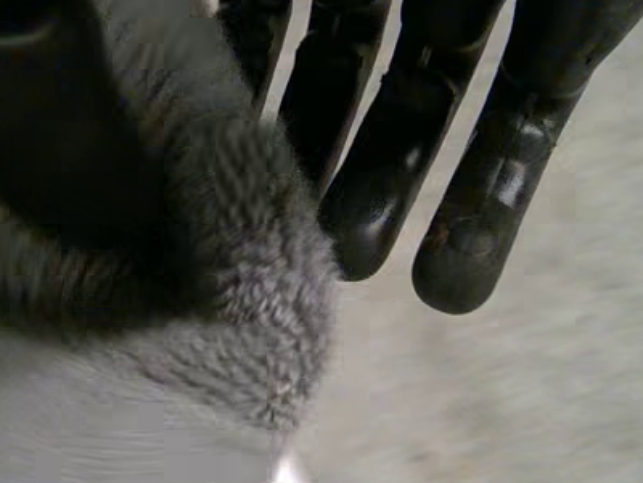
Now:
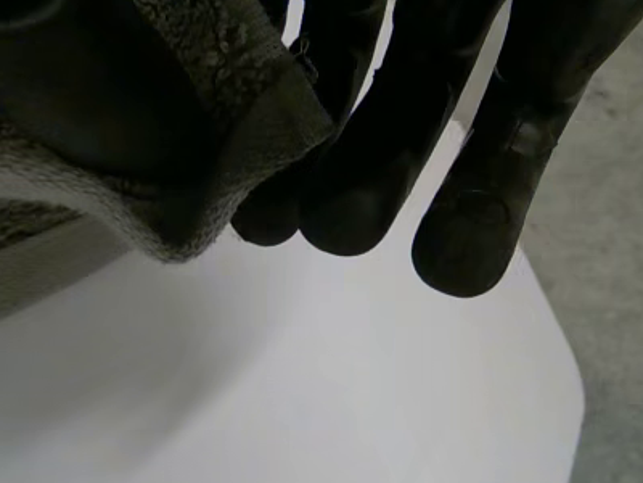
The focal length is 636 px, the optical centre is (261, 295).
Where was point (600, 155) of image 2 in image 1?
out of view
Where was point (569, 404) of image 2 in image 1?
out of view
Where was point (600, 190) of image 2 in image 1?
out of view
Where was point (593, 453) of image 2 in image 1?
out of view
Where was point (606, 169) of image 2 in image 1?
out of view
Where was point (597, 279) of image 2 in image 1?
out of view
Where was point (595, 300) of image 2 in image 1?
out of view
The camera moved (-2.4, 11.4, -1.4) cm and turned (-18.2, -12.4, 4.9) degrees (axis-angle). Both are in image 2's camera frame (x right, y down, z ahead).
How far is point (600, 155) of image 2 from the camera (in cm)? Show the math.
Same point in image 1: out of view, so can't triangulate
Estimated depth ≈ 51.8 cm
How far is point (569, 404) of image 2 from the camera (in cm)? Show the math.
Same point in image 1: out of view, so can't triangulate
Estimated depth ≈ 53.8 cm
